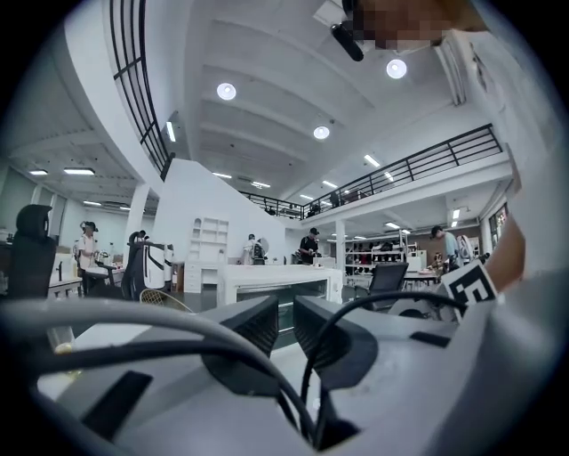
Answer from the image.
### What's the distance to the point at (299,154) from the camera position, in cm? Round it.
I'd estimate 590 centimeters.

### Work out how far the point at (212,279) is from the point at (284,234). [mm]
Roughly 2606 millimeters in a straight line.

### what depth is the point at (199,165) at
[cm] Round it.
Roughly 342 centimeters from the viewpoint.

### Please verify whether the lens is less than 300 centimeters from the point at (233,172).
No.

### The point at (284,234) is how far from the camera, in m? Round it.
About 4.58 meters.

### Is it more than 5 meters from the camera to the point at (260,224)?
No.

